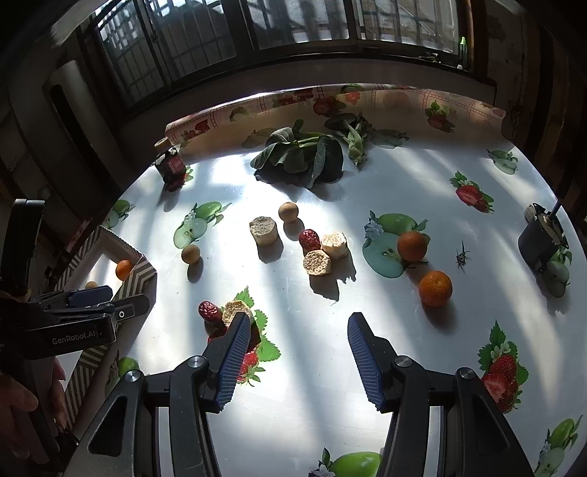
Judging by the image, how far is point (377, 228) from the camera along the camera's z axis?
24.5 cm

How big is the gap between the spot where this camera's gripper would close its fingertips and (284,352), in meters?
0.07

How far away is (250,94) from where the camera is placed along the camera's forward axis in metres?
1.02

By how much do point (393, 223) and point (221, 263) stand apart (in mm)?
208

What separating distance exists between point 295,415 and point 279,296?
4.49 inches

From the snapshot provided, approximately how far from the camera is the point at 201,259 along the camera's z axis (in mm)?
266

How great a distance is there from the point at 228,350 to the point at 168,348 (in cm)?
17.7

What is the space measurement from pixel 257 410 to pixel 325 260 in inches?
5.90

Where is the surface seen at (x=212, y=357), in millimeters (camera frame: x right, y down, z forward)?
(-32, 37, 78)

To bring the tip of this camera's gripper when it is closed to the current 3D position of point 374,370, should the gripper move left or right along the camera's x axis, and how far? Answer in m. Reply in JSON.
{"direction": "right", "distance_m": 0.028}

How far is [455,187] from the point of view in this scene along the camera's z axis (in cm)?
26.4

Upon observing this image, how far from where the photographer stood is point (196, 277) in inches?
9.89

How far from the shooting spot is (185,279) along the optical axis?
0.25m

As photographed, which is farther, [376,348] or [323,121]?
[323,121]

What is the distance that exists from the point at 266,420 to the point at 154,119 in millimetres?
1868

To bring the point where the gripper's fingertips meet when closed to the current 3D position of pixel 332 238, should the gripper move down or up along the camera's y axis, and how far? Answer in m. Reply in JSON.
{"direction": "up", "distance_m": 0.059}

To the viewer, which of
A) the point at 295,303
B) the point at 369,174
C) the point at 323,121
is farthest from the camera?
the point at 323,121

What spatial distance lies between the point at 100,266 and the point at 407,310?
472 millimetres

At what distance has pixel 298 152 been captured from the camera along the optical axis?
0.31 meters

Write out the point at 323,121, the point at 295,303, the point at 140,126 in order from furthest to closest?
the point at 140,126, the point at 323,121, the point at 295,303

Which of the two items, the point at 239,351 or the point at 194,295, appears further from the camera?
the point at 194,295

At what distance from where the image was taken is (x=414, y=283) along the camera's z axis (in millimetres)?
201

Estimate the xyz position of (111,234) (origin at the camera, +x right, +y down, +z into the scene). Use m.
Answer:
(-0.345, -0.050, 0.318)

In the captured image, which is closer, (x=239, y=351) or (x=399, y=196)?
(x=239, y=351)

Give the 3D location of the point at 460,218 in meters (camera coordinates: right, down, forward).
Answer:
(0.212, -0.054, 0.231)

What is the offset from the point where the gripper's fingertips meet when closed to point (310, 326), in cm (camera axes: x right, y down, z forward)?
(1.2, 2.2, 6.9)

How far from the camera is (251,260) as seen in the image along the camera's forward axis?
9.85 inches
